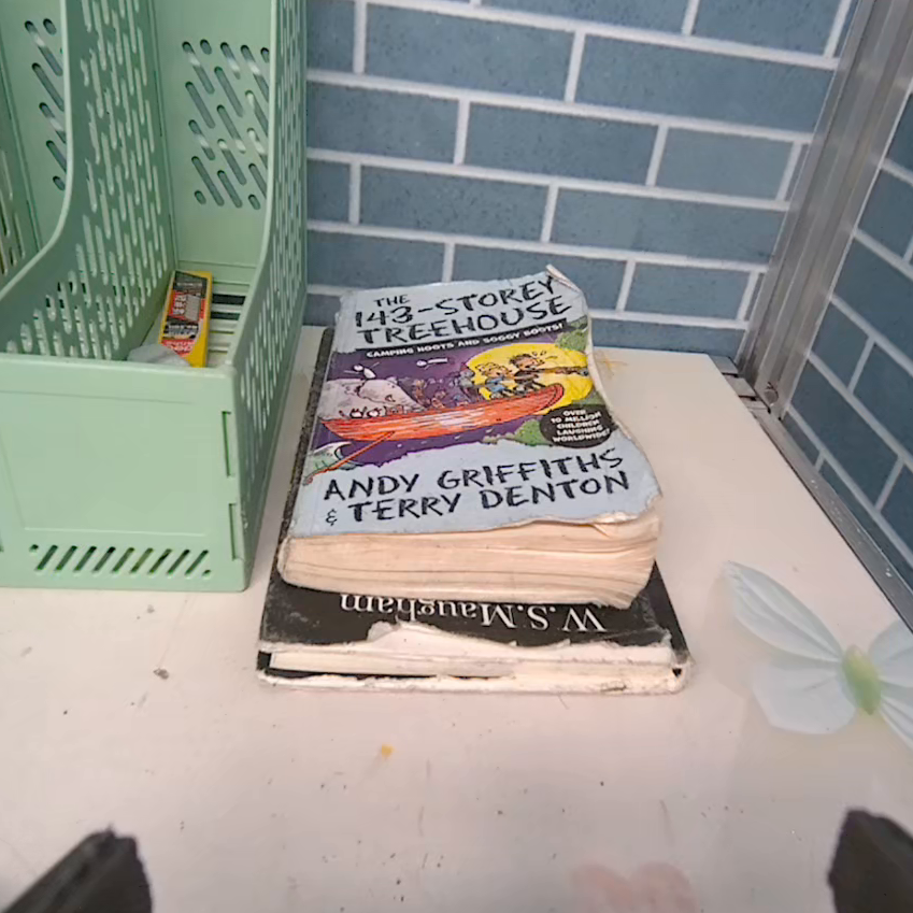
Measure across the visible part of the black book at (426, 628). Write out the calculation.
Physical size ≈ 15.1 cm
Edge pixels: (260, 628), (680, 629)
Size in the image = √((680 - 260)² + (629 - 628)²) = 420 px
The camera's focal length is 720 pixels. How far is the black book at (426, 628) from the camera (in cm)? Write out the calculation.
Distance from the camera = focal length × physical size / size in the image = 720 × 15.1 / 420 = 25.9 cm
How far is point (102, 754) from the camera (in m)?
0.226
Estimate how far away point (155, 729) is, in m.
0.236
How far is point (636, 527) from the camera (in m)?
0.255
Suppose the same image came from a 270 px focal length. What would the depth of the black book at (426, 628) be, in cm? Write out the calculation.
Distance from the camera = focal length × physical size / size in the image = 270 × 15.1 / 420 = 9.7 cm
